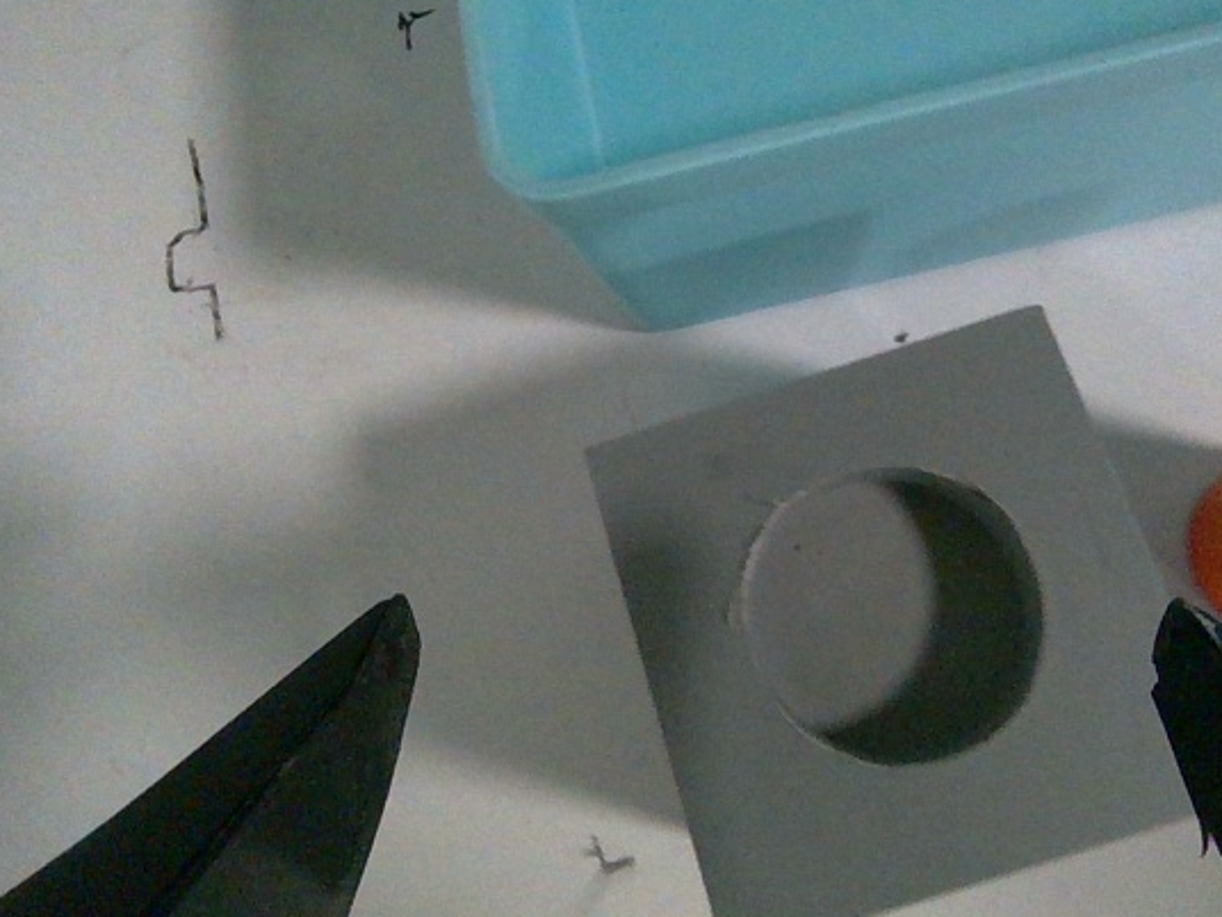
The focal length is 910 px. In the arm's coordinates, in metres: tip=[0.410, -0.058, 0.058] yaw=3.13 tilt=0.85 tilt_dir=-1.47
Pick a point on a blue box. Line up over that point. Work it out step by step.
Blue box: pixel (778, 78)
Spot straight below the gripper: (769, 648)
Error right in the picture ~ 0.004 m
Error up in the picture ~ 0.170 m
Picture right, in the arm's axes = (cos(yaw), sin(yaw)) = (cos(3.13), sin(3.13)) = (-1.000, 0.012)
Picture up, in the arm's axes = (-sin(yaw), cos(yaw)) = (-0.012, -1.000)
Move = error right * picture right + error up * picture up = 0.004 * (-1.000, 0.012) + 0.170 * (-0.012, -1.000) = (-0.006, -0.170) m
Goal = tip + move = (0.410, -0.058) + (-0.006, -0.170) = (0.404, -0.228) m
Length of the move = sqrt((-0.006)**2 + (-0.170)**2) = 0.170 m
Lined up to begin with (within 0.02 m)? 0.170 >= 0.02, so no
